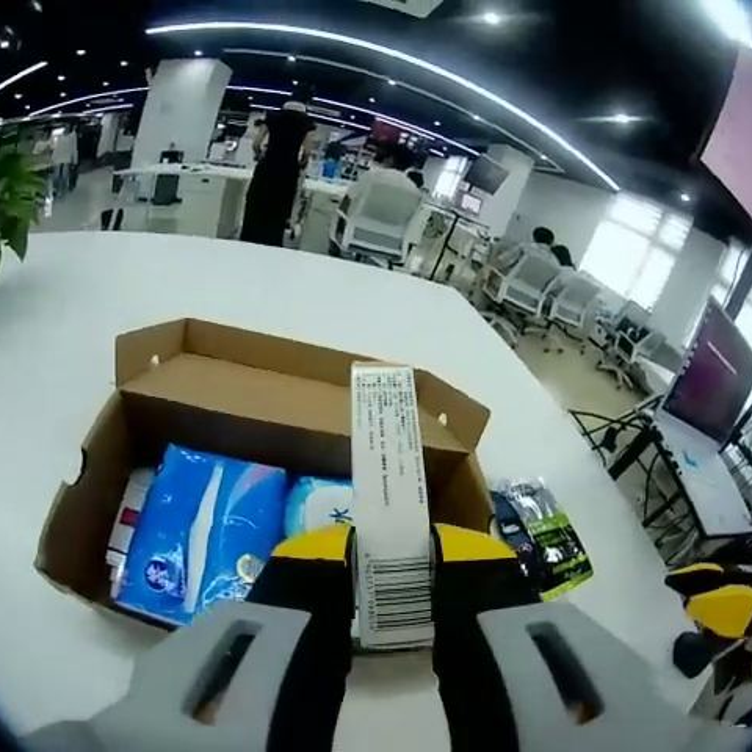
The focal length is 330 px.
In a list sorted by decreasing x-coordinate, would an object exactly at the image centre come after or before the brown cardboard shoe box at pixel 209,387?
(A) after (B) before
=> B
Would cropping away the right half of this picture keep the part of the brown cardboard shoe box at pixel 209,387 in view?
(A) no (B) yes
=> B
